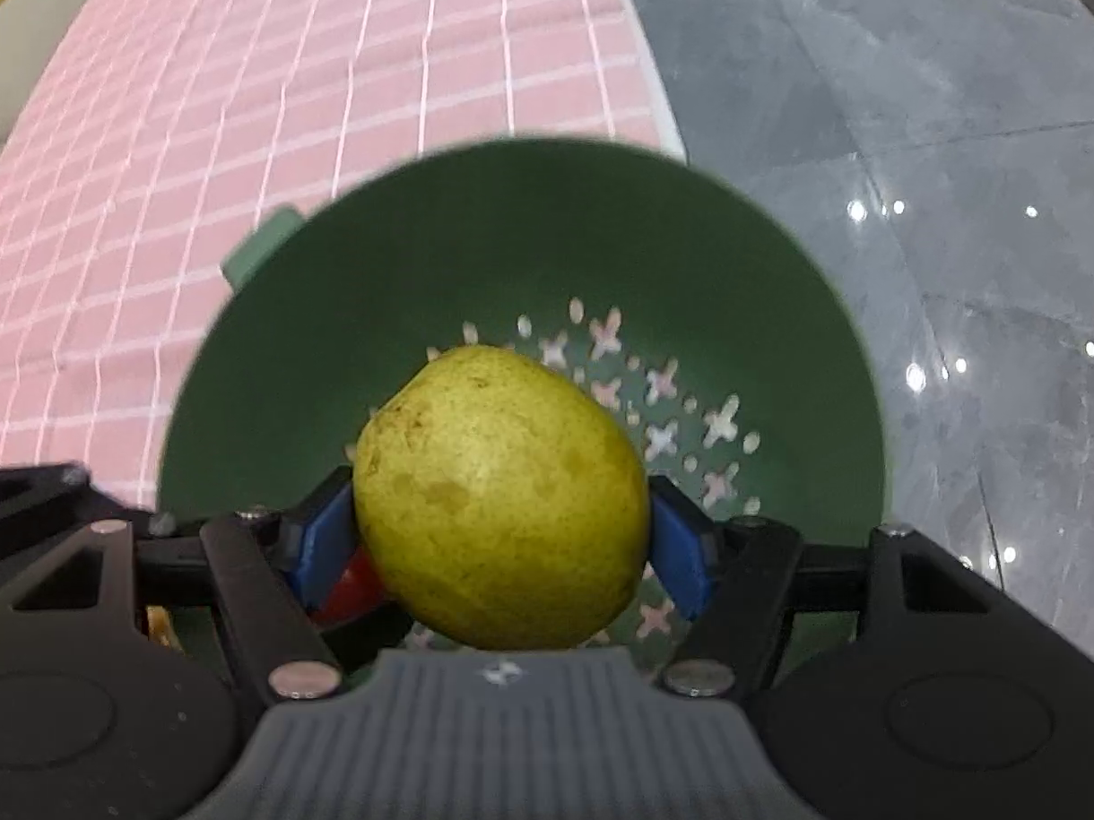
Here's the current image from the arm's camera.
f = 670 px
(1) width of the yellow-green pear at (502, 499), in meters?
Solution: 0.058m
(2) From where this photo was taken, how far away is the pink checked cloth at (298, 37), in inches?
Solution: 16.5in
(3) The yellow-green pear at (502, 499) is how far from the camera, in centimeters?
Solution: 10.5cm
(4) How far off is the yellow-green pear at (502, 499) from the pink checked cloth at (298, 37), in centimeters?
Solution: 41.1cm
